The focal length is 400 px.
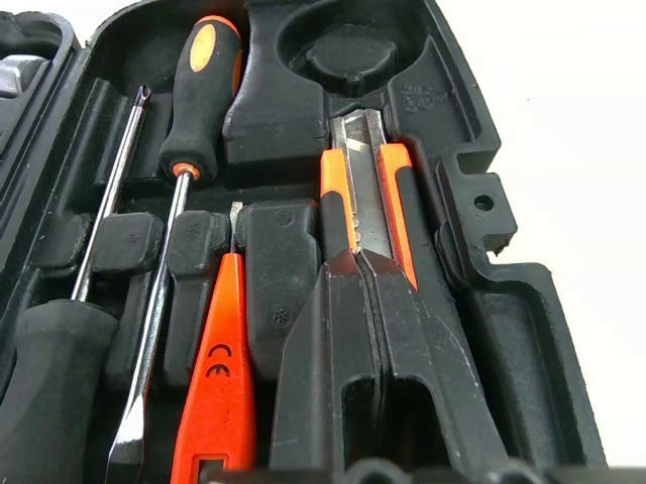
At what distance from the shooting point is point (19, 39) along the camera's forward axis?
173 millimetres

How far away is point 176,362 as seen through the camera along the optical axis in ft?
0.316

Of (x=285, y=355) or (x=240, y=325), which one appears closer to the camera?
(x=285, y=355)

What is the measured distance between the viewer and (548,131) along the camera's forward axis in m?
0.148

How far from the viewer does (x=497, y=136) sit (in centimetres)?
11.4

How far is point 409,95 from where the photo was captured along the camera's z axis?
0.440ft

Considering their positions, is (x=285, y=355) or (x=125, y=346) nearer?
(x=285, y=355)

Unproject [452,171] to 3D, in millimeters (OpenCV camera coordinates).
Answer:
(35, -20, 108)

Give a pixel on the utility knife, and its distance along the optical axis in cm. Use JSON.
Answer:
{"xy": [368, 197], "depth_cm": 11.6}

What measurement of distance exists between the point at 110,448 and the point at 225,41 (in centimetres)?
14.5

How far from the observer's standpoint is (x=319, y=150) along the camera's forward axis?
129 millimetres

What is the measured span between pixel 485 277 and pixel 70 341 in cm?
10.0

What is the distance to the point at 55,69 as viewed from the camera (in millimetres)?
150

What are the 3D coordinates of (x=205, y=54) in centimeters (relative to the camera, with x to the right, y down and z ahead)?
(-4.5, -7.3, 15.1)

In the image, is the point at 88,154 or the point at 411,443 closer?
the point at 411,443

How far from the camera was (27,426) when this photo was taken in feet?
0.278

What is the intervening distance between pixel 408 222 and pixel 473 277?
2.4 cm

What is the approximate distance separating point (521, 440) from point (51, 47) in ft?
0.722
